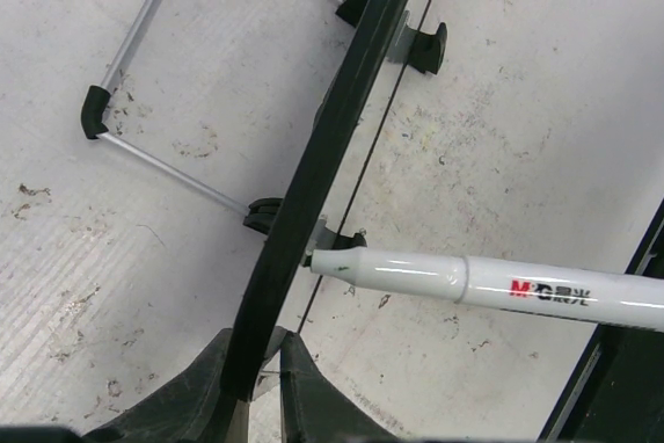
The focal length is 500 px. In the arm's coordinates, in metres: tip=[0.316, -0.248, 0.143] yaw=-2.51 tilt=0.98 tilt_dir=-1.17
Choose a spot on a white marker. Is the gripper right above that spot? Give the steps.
White marker: at (624, 300)
Spot straight below the gripper: (192, 328)
Gap right in the picture ≈ 0.050 m
Gap up in the picture ≈ 0.011 m
Picture right, in the arm's axes = (cos(yaw), sin(yaw)) = (cos(-2.51), sin(-2.51)) = (-0.807, -0.590)
Picture up, in the arm's axes = (-sin(yaw), cos(yaw)) = (0.590, -0.807)
Move = gap right × picture right + gap up × picture up = 0.050 × (-0.807, -0.590) + 0.011 × (0.590, -0.807) = (-0.034, -0.038) m
New position = tip + move = (0.316, -0.248) + (-0.034, -0.038) = (0.282, -0.286) m
Distance to move = √((-0.034)² + (-0.038)²) = 0.051 m
Lined up (within 0.02 m)? 0.051 ≥ 0.02, so no
